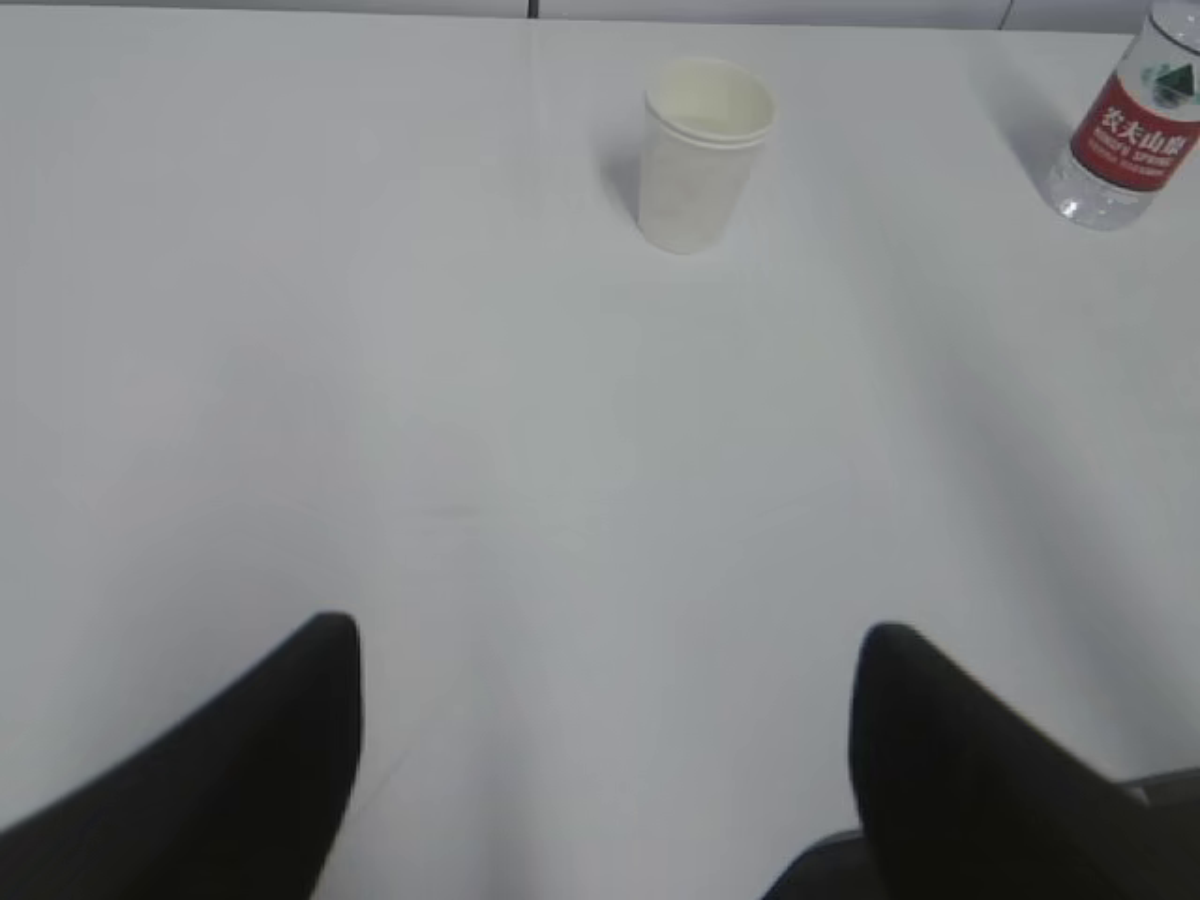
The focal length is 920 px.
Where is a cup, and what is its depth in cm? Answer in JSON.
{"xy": [709, 113], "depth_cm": 47.9}
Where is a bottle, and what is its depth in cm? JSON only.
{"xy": [1139, 130], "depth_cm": 51.2}
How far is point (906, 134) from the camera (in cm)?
61.2
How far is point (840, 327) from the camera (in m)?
0.48
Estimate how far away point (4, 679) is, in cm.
31.8
